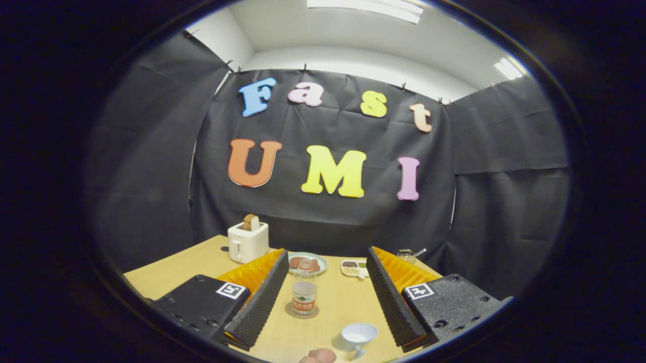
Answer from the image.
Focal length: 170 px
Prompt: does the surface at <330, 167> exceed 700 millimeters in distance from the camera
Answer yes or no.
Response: Yes

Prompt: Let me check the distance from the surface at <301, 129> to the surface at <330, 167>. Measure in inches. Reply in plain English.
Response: The surface at <301, 129> and the surface at <330, 167> are 12.3 inches apart.

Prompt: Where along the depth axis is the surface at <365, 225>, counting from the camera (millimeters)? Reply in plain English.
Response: Relative to the camera, the surface at <365, 225> sits at a depth of 891 millimeters.

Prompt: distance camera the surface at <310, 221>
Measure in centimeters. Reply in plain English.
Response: The surface at <310, 221> lies at roughly 85.7 centimeters from the camera.

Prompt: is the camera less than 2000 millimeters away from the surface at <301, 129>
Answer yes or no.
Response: Yes

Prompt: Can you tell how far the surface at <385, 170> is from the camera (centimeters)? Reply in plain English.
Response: The depth of the surface at <385, 170> is 93.4 centimeters.

